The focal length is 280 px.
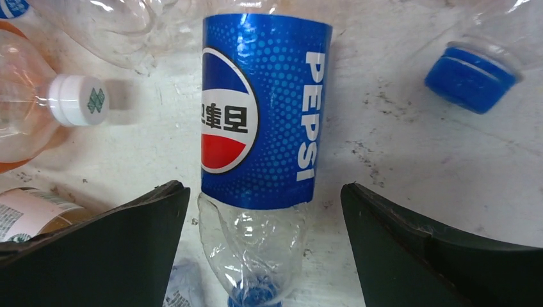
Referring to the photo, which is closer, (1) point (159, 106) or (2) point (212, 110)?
(2) point (212, 110)

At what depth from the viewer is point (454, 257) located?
2.36 inches

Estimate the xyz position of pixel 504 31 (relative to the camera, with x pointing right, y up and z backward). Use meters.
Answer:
(0.091, 0.047, -0.106)

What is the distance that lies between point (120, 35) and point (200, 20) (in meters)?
0.046

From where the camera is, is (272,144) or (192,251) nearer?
(272,144)

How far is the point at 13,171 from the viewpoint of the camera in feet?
0.743

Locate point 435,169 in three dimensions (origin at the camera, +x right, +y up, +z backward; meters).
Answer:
(0.088, -0.009, -0.146)

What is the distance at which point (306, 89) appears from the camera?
0.108 meters

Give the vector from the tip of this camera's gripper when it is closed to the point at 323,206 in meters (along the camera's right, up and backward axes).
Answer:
(0.035, -0.014, -0.016)

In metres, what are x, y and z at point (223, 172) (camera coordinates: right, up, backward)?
(-0.019, -0.008, -0.117)

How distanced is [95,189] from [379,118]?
0.672 feet

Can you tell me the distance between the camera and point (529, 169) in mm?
135

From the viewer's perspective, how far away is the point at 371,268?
0.355 ft

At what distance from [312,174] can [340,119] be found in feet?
0.146

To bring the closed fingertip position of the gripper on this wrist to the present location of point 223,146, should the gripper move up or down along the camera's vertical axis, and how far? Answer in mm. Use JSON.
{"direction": "up", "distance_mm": 21}

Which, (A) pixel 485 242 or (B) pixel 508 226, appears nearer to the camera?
(A) pixel 485 242

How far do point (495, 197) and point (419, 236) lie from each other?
99 mm

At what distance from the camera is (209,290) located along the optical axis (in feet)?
0.653

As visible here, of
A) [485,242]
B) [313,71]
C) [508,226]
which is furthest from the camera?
[508,226]

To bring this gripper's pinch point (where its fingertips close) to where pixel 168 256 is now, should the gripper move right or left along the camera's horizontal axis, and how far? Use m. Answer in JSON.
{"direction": "left", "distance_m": 0.041}

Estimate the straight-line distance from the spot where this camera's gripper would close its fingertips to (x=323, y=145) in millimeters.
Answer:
41

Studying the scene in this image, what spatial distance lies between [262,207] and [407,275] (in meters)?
0.058

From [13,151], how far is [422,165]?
23.6 cm

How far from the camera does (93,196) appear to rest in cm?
20.9

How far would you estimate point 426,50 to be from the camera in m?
0.137

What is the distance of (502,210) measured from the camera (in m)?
0.141

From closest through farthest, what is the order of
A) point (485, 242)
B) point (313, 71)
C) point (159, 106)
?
point (485, 242) < point (313, 71) < point (159, 106)
